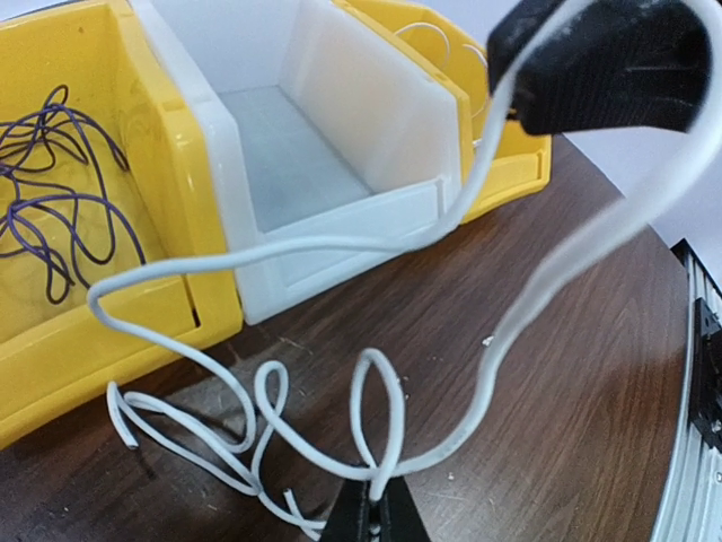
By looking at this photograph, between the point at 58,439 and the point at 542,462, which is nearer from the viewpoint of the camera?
the point at 58,439

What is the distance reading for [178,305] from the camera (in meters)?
0.107

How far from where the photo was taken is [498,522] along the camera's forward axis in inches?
5.59

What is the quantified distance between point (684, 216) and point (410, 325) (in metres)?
0.498

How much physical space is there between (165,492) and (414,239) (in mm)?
145

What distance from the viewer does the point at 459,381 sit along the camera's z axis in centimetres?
17.6

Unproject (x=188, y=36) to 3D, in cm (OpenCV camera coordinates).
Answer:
(-10.5, -14.2, 17.1)

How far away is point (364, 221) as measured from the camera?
0.497 ft

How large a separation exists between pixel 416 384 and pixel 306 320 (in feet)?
0.189

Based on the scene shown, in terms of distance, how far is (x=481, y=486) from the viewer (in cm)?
15.0

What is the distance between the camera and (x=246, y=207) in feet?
0.368

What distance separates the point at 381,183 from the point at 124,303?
154mm

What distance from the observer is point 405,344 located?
176mm

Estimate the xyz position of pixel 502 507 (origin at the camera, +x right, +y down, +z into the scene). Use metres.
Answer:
(0.061, 0.103, 0.147)

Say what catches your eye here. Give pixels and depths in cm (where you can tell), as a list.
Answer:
- white cable (502,339)
- brown tabletop (564,373): 20.4 cm

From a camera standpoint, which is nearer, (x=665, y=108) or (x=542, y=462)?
(x=665, y=108)

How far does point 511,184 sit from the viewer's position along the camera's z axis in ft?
0.739

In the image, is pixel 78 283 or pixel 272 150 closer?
pixel 78 283
